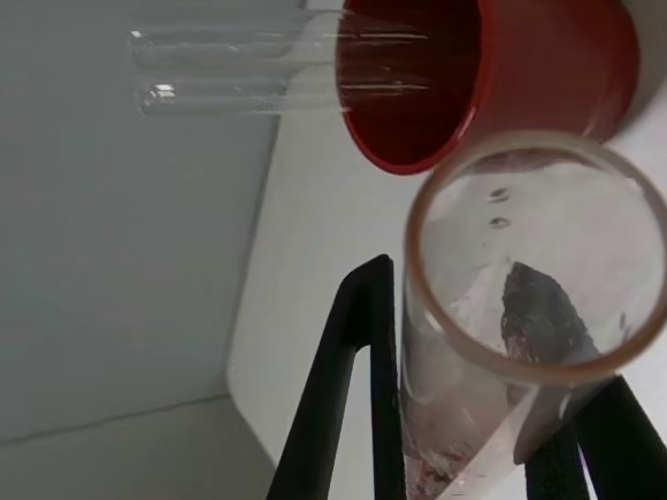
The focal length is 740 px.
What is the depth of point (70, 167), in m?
0.431
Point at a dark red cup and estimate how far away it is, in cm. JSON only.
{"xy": [527, 59], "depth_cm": 23.4}
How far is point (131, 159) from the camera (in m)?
0.450
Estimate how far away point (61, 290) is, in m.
0.480
